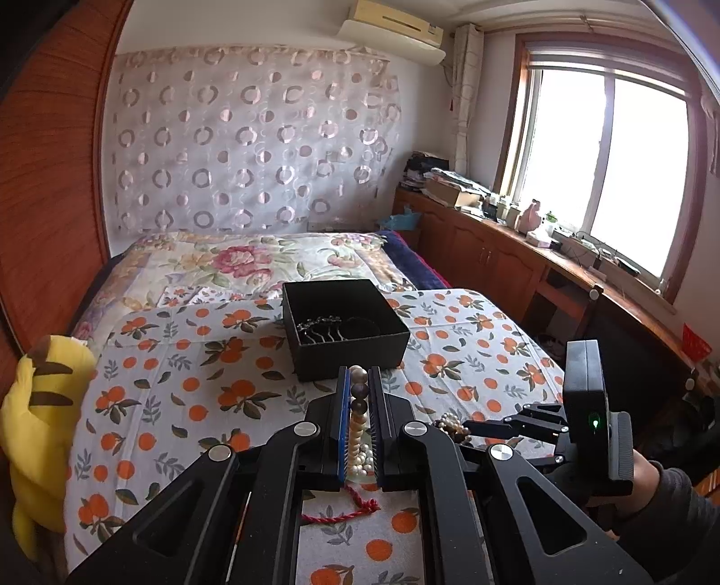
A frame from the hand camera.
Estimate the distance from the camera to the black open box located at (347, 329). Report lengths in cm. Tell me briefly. Approximately 37.5cm.
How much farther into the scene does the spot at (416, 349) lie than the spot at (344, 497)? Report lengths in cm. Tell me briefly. The spot at (416, 349) is 18.2cm farther back.
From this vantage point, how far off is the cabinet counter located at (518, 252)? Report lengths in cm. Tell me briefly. Maybe 131.2cm.
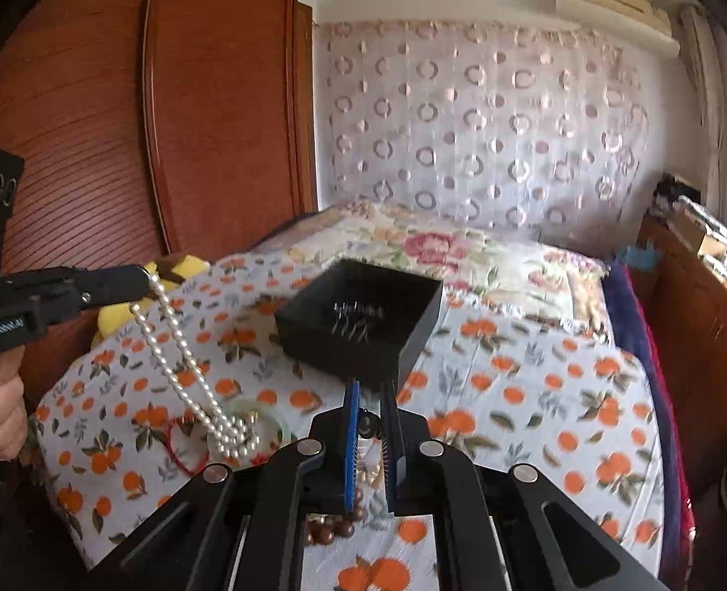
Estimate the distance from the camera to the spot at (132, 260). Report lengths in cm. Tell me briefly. Approximately 75.7cm.
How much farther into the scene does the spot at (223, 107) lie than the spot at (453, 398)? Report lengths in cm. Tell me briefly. The spot at (223, 107) is 61.5cm farther back.
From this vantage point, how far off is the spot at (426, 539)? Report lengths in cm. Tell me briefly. Maybe 14.9cm.
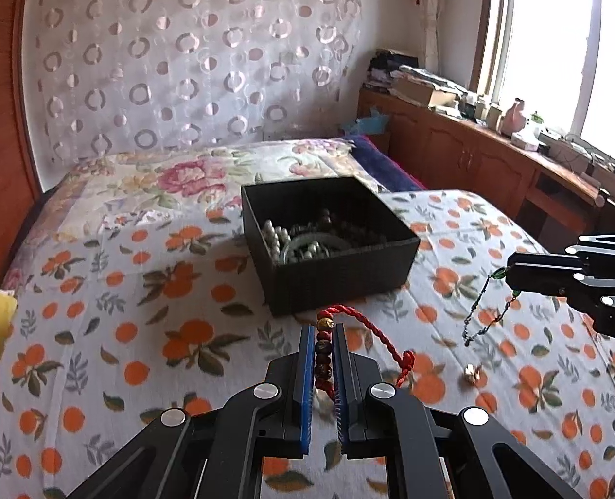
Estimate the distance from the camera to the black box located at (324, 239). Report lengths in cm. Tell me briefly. Approximately 28.9cm.
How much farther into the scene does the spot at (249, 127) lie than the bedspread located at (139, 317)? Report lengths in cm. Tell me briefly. The spot at (249, 127) is 177.5cm farther back.
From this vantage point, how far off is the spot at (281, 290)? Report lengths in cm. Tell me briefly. Maybe 21.6cm.
